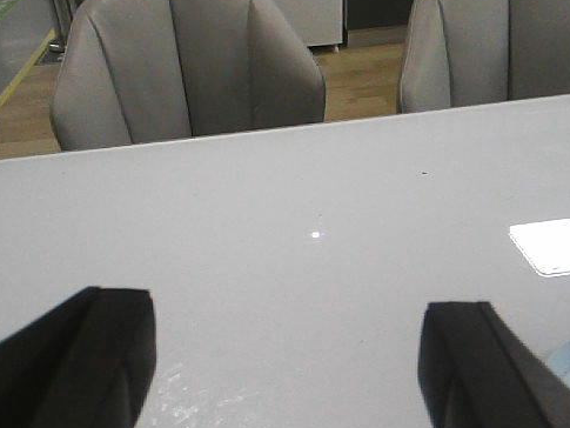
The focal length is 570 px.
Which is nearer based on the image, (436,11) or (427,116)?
(427,116)

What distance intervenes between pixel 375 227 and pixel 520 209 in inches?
6.74

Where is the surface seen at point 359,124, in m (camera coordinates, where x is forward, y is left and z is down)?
(0.875, -0.113, -0.137)

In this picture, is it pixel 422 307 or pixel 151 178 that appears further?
pixel 151 178

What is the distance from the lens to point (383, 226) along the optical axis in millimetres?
659

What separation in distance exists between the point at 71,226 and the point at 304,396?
15.00 inches

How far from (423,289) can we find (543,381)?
0.496 metres

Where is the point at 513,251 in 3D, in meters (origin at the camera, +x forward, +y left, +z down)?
(0.609, -0.241, 0.039)

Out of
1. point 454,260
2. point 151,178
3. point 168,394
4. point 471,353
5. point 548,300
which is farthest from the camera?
point 151,178

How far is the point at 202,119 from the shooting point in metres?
1.144

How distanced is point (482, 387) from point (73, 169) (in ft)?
2.654

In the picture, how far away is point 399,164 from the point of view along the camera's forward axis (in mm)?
771

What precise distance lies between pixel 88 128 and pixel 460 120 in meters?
0.622

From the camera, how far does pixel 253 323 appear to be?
0.548 meters

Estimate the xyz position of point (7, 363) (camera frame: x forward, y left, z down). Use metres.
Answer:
(0.083, 0.039, 0.021)

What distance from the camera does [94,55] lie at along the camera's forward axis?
1.024 metres

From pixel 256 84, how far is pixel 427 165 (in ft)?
1.465

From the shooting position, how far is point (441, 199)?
69.8 cm

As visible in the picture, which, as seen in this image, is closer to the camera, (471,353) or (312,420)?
(471,353)

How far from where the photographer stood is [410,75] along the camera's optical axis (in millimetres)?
979

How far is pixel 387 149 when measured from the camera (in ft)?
2.645

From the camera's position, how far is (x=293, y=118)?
1.078m

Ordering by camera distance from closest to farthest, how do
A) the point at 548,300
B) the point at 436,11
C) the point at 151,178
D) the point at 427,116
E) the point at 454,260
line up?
the point at 548,300, the point at 454,260, the point at 151,178, the point at 427,116, the point at 436,11
